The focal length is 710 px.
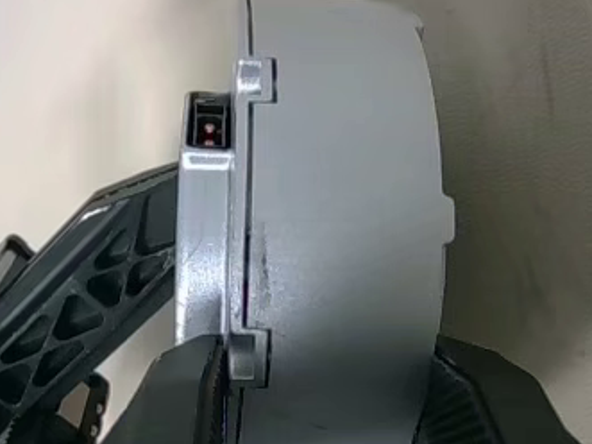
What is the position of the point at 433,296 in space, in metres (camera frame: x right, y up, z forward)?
(0.016, -0.009, 0.086)

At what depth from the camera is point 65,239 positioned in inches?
5.64

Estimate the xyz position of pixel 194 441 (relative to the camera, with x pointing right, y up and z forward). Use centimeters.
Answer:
(-1.0, -2.2, 6.7)

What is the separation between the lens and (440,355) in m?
0.085

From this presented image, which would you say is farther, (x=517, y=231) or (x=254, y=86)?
(x=517, y=231)

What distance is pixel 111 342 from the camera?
0.491 ft

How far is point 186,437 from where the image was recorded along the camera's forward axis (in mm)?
67

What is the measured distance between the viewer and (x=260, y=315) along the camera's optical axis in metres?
0.084

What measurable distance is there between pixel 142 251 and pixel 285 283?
63 mm

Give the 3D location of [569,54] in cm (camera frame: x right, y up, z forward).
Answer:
(4.5, 2.7, 12.3)

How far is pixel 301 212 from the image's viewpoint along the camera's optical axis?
85 millimetres

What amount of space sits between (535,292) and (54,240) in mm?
96

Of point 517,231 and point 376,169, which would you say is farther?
point 517,231

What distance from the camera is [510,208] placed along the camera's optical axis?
5.12 inches

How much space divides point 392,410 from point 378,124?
0.117 ft

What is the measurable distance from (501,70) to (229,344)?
0.079 m

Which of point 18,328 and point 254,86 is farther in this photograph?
point 18,328

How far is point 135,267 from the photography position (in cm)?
14.2

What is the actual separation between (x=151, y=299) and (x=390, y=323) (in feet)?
0.243

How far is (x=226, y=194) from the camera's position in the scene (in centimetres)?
9.1

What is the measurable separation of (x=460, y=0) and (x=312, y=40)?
0.054m
